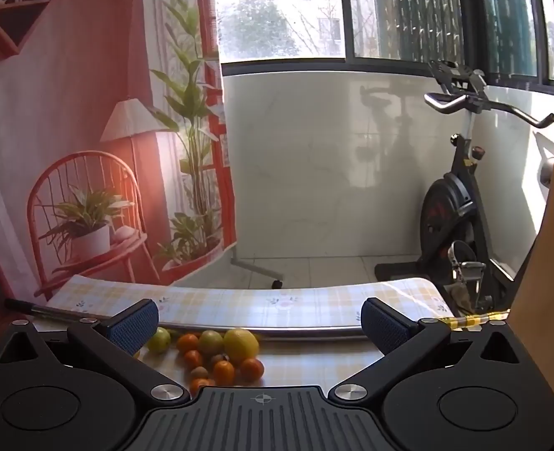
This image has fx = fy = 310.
1. Need depth of point (x=485, y=92) from the camera. Report lengths in feet. Number only.
3.5
2. Need depth of point (x=393, y=116) from the camera. Report lengths in feet. Number only.
4.5
3. Need depth of point (x=414, y=23) from the camera. Report lengths in feet. Number only.
4.4
4. Need depth of point (x=361, y=233) from the camera. Report lengths in feet. Number only.
5.4
5. Need depth of point (x=175, y=46) from the camera. Report lengths in feet. Number only.
3.2
6. Need depth of point (x=295, y=226) from the camera. Report lengths in feet. Number only.
5.4
